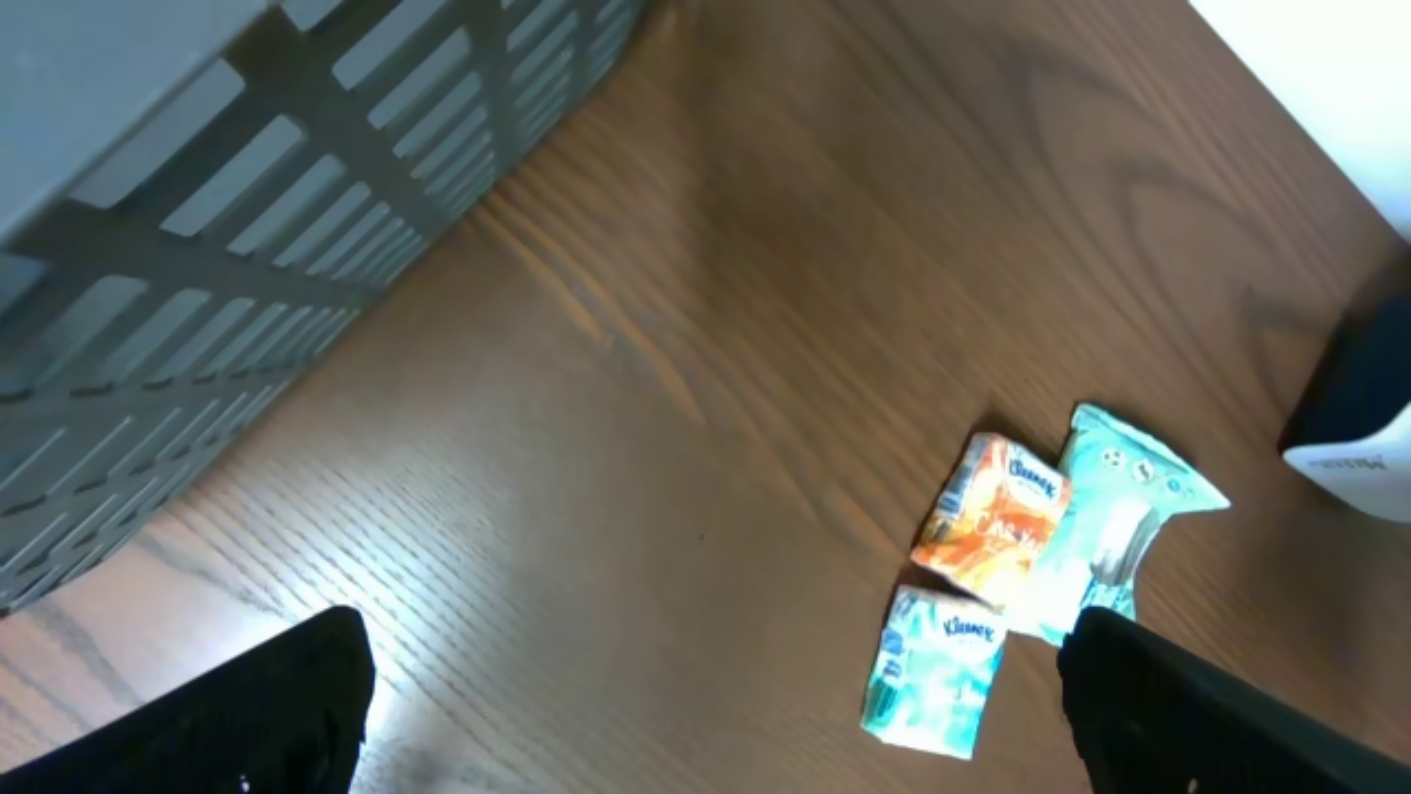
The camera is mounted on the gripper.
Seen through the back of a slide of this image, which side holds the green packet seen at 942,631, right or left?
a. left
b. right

a. left

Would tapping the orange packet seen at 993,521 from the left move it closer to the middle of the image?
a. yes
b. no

b. no

